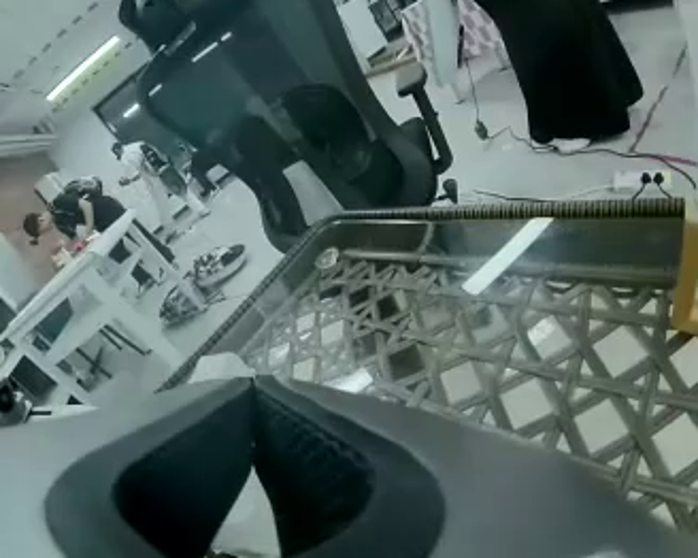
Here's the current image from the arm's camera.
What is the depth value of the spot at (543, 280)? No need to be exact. Around 227 mm.
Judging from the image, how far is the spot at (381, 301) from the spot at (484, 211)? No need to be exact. Around 120 mm.
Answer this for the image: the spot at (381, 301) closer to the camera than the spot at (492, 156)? Yes.
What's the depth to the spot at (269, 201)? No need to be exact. Around 813 mm.
